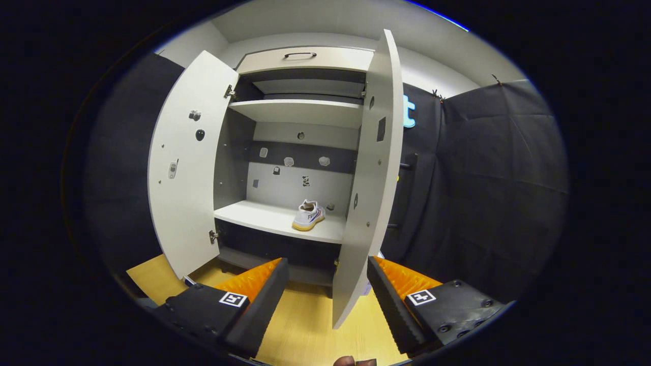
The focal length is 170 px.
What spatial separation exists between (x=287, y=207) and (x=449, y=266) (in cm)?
98.8

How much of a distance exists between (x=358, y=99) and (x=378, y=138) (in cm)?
56.9

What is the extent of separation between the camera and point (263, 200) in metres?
0.764

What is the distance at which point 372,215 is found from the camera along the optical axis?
215 mm

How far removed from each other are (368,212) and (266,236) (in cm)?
66.4

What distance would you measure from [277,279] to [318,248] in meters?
0.649

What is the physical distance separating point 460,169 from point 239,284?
1070mm

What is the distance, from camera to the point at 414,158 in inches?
36.77

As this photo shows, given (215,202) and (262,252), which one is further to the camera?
(262,252)

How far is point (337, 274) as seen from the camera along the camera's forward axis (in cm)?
41.6

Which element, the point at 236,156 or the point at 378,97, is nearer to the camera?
the point at 378,97

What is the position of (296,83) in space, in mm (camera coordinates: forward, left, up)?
(527, 122, 477)

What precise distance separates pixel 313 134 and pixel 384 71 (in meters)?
0.537

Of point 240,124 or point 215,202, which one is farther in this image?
point 240,124

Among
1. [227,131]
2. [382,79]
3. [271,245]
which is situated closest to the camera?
[382,79]

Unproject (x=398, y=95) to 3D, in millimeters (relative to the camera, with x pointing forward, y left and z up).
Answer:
(167, -94, 135)

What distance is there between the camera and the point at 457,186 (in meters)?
0.725

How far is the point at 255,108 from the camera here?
475mm

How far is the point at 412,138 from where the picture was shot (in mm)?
915

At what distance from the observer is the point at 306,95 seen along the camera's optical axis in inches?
25.81

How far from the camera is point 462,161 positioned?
27.55 inches

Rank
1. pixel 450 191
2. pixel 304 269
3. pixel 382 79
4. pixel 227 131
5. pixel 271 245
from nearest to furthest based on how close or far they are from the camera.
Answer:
pixel 382 79, pixel 227 131, pixel 304 269, pixel 271 245, pixel 450 191

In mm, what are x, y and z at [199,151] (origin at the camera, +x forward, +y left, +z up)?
(356, 368, 116)
